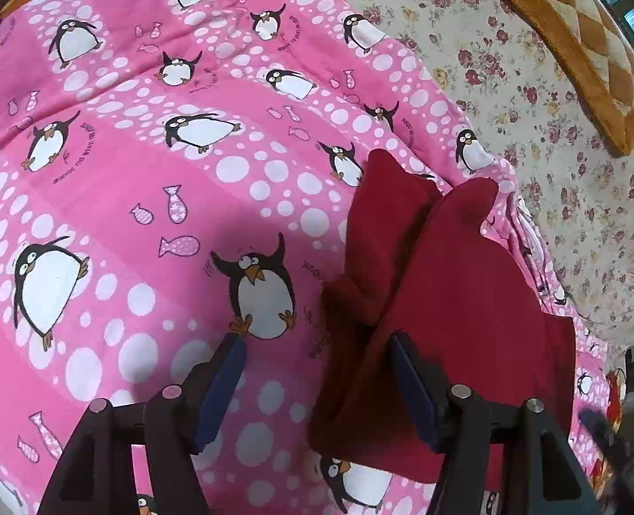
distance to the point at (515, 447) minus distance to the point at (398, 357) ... -0.049 m
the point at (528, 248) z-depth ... 0.301 m
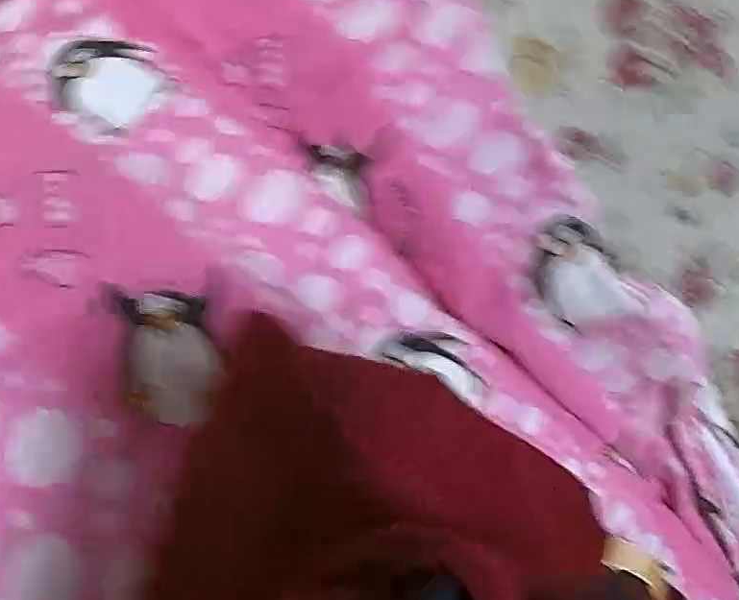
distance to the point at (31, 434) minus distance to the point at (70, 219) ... -0.040 m
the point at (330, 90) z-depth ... 0.245 m
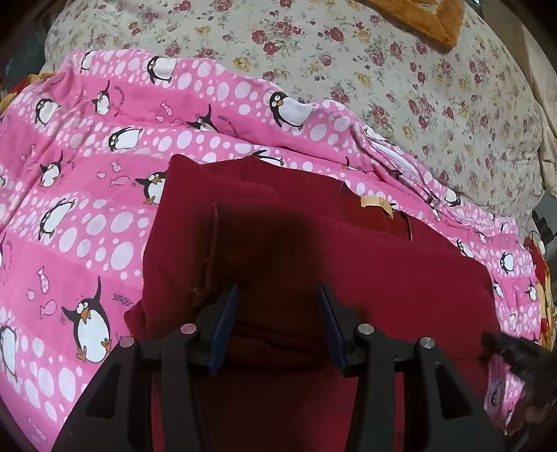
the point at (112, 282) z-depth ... 0.114 m
